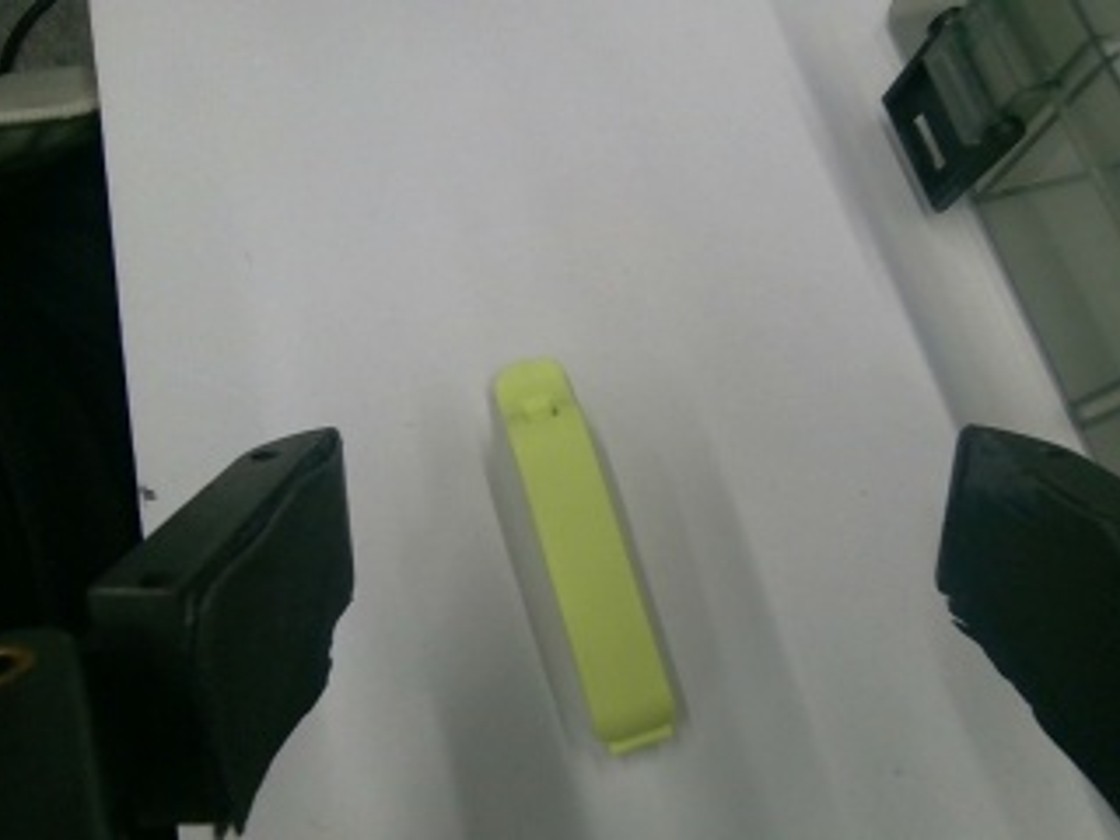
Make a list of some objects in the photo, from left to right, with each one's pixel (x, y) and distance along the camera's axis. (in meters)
yellow-green rectangular block: [624, 680], 0.119 m
black plastic clip: [946, 155], 0.143 m

